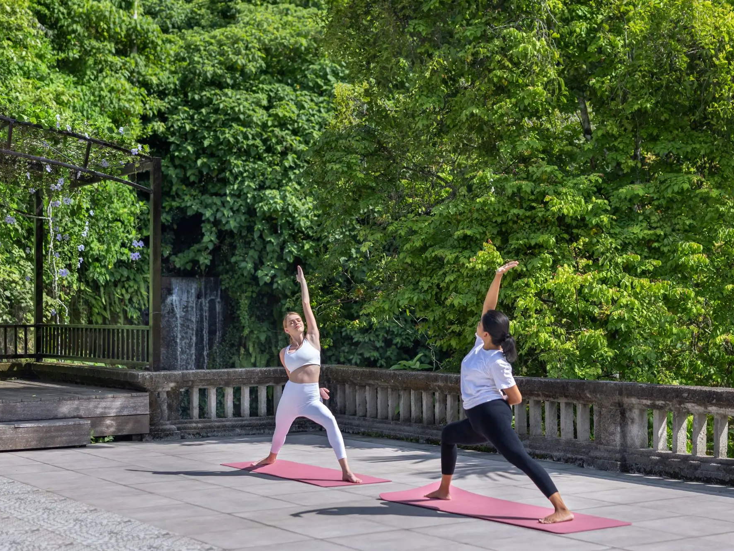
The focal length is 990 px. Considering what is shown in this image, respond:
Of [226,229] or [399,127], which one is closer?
[399,127]

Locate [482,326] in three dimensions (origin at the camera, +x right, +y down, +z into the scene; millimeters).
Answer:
(894, 396, 7666)

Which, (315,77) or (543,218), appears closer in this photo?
(543,218)

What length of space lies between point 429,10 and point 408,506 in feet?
28.8

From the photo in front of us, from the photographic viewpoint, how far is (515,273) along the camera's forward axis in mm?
13114

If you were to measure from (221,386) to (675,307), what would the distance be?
6.24 meters

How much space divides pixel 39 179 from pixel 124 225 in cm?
805

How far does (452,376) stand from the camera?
12178 mm

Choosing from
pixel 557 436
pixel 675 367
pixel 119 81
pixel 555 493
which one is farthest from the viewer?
pixel 119 81

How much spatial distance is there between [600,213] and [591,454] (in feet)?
11.5

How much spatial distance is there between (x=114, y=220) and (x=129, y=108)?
2986 mm

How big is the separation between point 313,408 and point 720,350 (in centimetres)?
629

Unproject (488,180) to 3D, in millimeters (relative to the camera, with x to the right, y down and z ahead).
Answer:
(1583, -1248, 12979)

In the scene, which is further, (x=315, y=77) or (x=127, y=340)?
(x=315, y=77)

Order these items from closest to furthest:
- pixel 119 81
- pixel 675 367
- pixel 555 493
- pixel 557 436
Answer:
pixel 555 493 → pixel 557 436 → pixel 675 367 → pixel 119 81

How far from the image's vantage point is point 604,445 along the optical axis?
1048cm

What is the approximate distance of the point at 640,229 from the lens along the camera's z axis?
1253cm

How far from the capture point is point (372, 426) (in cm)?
1344

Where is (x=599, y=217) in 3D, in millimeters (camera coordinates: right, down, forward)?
(2932, -729, 12518)

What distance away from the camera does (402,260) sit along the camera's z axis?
13886 mm

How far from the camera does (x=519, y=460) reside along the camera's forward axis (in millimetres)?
7316

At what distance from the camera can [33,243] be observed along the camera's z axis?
19.9m

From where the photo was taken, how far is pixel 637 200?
43.1 feet
